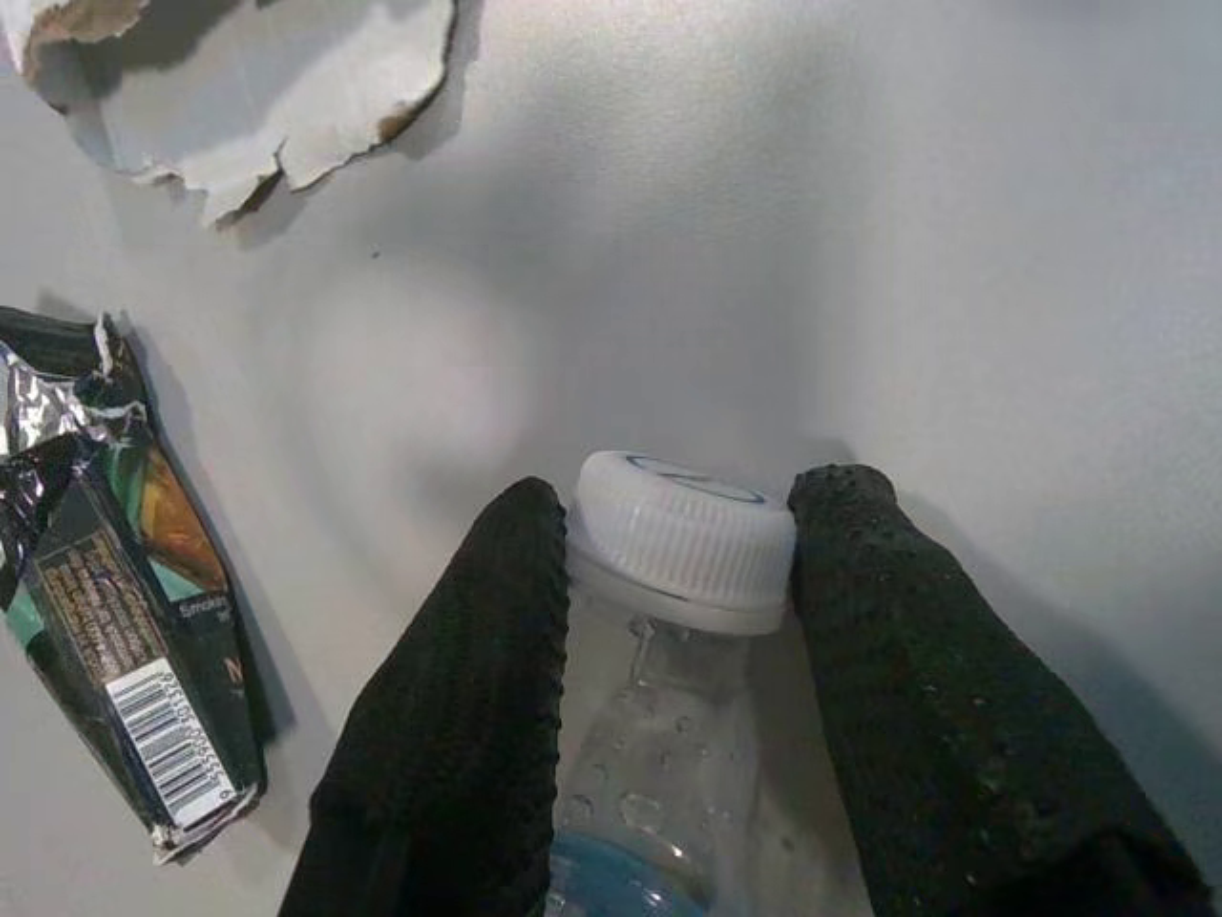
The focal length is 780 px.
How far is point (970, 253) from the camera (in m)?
0.09
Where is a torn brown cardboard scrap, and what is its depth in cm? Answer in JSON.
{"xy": [218, 94], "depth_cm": 13.6}
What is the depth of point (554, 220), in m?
0.12
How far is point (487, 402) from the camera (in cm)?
12.8
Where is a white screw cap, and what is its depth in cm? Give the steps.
Pixel: (707, 543)
Opposite edges: (572, 510), (786, 580)
Apparent size = √((786 - 572)² + (580 - 510)²) = 225 px
Physical size ≈ 2.7 cm
Distance = focal length × physical size / apparent size = 780 × 2.7 / 225 = 9.4 cm
